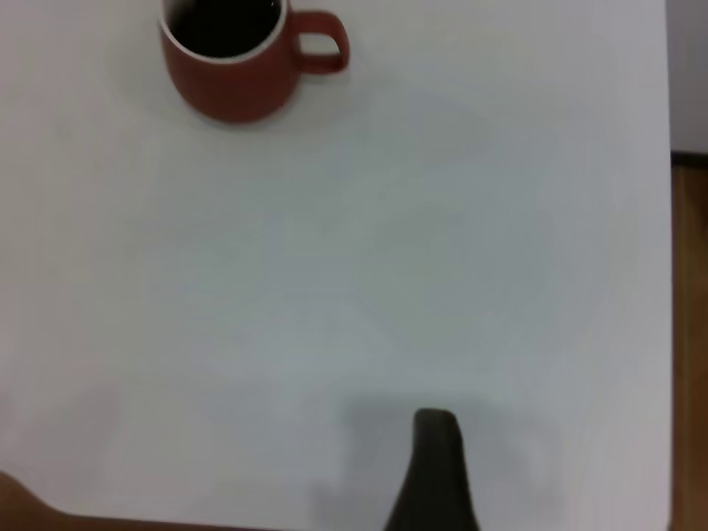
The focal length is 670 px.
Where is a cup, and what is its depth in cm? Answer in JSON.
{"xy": [227, 83], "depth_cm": 43.9}
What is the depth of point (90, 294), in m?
0.471
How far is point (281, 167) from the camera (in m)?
0.501
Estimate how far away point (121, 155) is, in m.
0.495
